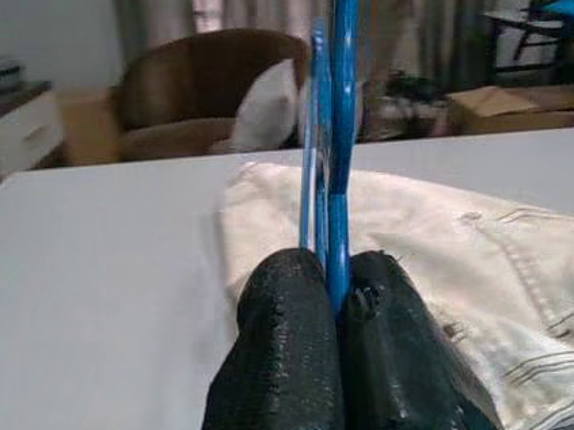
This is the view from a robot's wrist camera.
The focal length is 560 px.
### Estimate how far from the lens the surface at column 392, row 286 is. (Unit: mm) A rough figure will do. Tell me briefly.
Roughly 80 millimeters from the viewpoint.

### Which one is closer up, the surface at column 429, row 231 or the surface at column 326, row 290? Reply in plain English.
The surface at column 326, row 290, by the look of it.

### What's the distance to the surface at column 174, row 403 from the camera position? (Unit: mm) A rough figure will do. Tell me briefly.
328 millimeters.

### Please tell me the depth of the surface at column 311, row 373 as seen from the camera. (Unit: mm) A rough figure will do. Answer in a sentence.
That's 62 millimeters.

### What's the camera depth reading for the surface at column 310, row 365? (Unit: mm) A rough figure will do. Tell me briefly.
Approximately 63 millimeters.

### Camera-to-surface at column 152, row 407 range? (Unit: mm) A rough figure will do. Answer in a sentence.
Its depth is about 326 millimeters.

